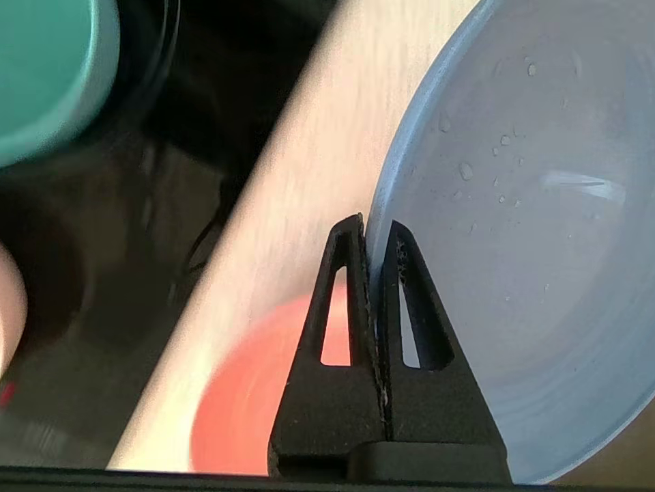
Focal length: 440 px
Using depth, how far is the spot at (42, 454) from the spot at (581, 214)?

Roughly 305 millimeters

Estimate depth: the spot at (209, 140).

Roughly 230 millimeters

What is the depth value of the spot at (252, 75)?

Roughly 227 millimeters

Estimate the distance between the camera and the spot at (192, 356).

Roughly 250 millimeters

